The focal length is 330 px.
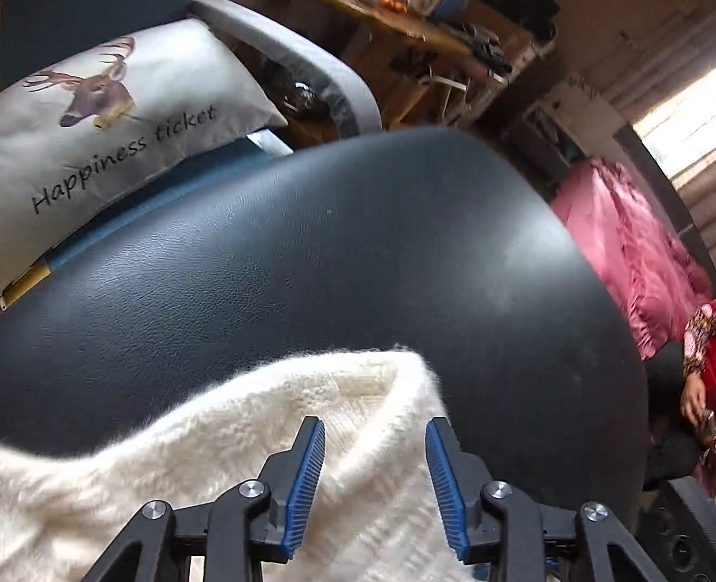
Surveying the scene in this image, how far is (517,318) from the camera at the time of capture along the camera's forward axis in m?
0.288

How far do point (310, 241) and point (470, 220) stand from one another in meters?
0.187

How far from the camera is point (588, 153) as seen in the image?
1.933 m

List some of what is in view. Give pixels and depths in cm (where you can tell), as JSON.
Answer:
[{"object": "cream knitted sweater", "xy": [111, 479], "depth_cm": 9.5}, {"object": "black box", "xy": [695, 533]}, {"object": "deer-print pillow", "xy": [89, 121]}]

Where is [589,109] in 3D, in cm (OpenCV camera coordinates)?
(166.0, -141.7, 177.7)

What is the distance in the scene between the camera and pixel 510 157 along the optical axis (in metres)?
2.064

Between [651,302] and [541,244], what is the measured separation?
74.0cm

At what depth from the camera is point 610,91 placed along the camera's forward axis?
1.614 m

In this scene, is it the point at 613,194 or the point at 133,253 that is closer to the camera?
the point at 133,253

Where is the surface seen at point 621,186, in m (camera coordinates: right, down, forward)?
(1.554, -0.694, 1.486)

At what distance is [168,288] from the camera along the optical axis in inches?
6.51

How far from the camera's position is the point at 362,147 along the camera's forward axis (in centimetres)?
31.4

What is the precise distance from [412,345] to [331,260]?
0.257ft

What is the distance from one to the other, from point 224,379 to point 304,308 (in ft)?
0.210

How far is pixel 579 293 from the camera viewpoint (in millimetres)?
388

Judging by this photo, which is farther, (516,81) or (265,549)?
(516,81)

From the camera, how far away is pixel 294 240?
221mm
